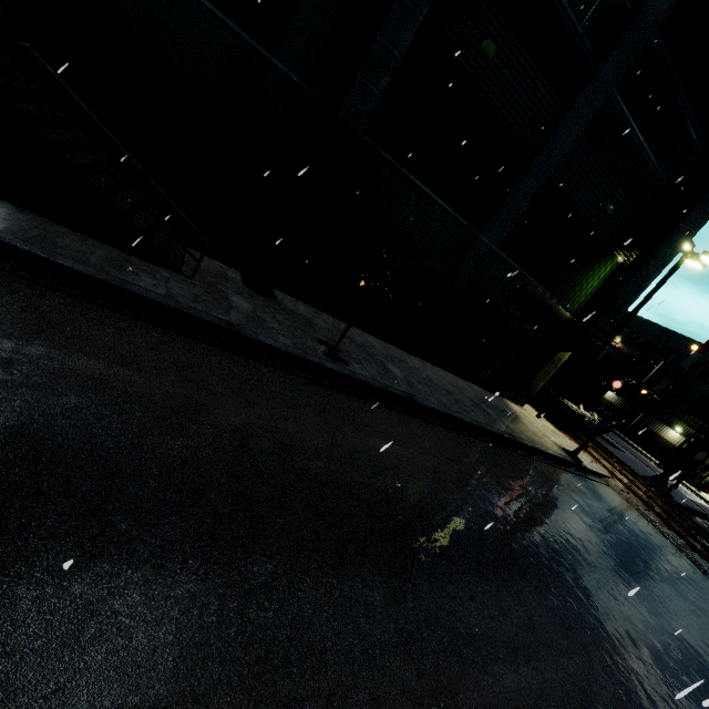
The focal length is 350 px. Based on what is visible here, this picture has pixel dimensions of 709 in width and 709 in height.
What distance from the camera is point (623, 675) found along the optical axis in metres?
5.24

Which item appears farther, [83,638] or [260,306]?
[260,306]

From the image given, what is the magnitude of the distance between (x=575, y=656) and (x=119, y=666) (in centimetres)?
580

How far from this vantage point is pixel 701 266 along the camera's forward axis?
15859 millimetres

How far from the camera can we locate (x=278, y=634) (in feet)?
10.1

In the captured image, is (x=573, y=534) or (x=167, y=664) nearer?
(x=167, y=664)

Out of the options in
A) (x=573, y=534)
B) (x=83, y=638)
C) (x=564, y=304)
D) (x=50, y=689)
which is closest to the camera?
(x=50, y=689)

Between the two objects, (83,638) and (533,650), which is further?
(533,650)

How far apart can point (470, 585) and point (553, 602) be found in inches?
78.1

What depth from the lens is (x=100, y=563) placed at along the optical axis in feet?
9.11

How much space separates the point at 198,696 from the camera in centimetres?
246

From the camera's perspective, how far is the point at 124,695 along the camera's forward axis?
2.26 m

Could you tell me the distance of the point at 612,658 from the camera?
5.43 meters

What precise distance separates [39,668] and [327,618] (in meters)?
2.19

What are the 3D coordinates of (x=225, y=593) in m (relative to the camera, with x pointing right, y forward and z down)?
(-1.13, 3.11, 2.09)

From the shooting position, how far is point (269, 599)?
3275 millimetres

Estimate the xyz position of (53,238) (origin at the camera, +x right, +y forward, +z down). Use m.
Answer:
(-5.09, 6.00, -1.96)

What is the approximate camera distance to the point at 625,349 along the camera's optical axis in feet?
176

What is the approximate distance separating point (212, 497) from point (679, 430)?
52.1m

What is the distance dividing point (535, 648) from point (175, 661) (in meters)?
4.58

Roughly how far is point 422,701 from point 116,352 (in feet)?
17.5

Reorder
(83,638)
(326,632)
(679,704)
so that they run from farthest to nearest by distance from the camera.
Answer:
(679,704) → (326,632) → (83,638)

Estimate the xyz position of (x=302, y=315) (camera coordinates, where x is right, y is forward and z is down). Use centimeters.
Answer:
(-151, 1037, -115)
